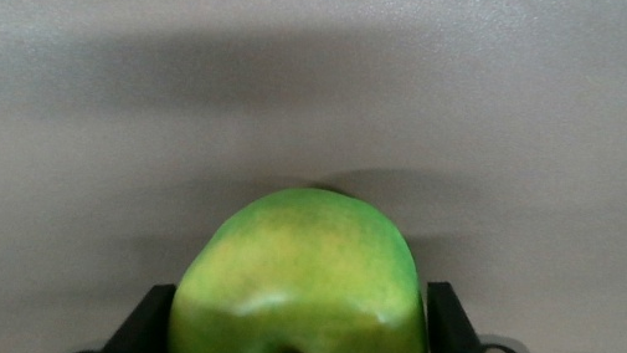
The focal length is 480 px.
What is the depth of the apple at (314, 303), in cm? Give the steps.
True size ≈ 6.8 cm
Edges: (173, 303), (421, 303)
Apparent size = 421 - 173 = 248 px
Depth = focal length * true size / apparent size = 480 * 6.8 / 248 = 13.2 cm
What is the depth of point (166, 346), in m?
0.134
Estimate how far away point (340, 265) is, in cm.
12.6
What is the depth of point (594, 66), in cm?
17.1
